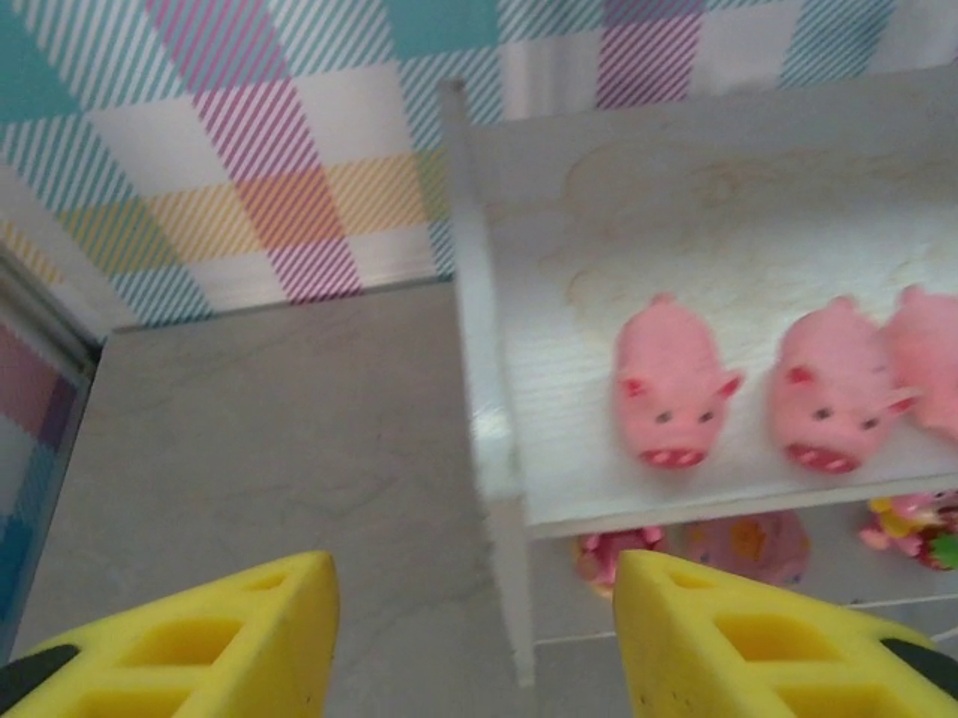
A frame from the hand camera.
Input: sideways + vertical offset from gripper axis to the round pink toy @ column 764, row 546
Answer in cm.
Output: Right by 15.4 cm and down by 14.9 cm.
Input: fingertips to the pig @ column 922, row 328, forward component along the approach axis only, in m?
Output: ~0.083 m.
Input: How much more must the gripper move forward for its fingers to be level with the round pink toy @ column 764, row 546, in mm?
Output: ~164 mm.
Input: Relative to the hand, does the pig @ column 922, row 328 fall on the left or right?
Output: Right.
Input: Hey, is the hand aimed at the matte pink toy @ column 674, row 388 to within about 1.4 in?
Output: No.
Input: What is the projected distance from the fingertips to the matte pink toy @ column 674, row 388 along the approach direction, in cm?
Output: ~7.0 cm.
